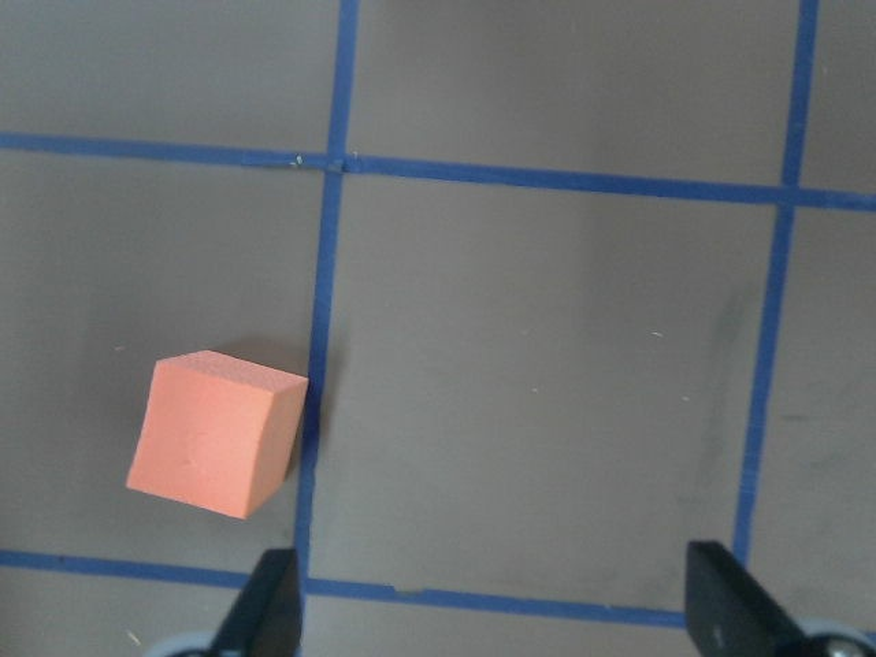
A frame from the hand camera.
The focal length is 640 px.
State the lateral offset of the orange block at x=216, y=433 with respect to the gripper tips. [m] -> Left 0.12 m
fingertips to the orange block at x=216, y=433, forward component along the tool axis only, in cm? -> 13 cm
